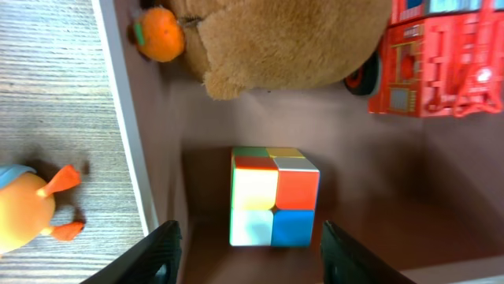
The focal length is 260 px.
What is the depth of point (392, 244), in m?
0.158
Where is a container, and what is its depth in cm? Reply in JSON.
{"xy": [412, 192], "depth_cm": 21.1}
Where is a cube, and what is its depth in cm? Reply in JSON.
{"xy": [276, 176], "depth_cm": 14.5}
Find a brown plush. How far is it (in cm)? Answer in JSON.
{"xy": [266, 43], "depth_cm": 10.4}
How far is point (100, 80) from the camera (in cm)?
17.1
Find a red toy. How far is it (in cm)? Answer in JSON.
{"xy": [431, 74], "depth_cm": 12.2}
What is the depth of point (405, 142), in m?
0.201
